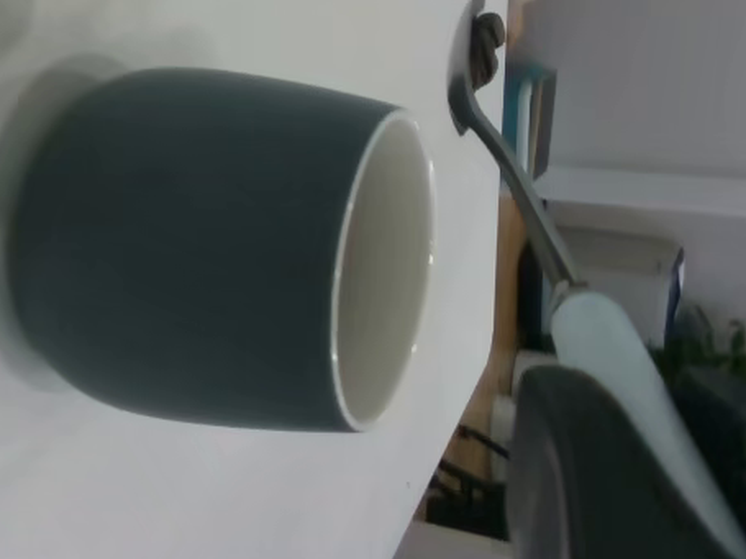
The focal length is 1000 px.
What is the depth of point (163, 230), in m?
0.235
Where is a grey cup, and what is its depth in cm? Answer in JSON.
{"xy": [212, 249], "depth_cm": 23.1}
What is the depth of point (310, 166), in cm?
22.9
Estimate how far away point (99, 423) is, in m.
0.315
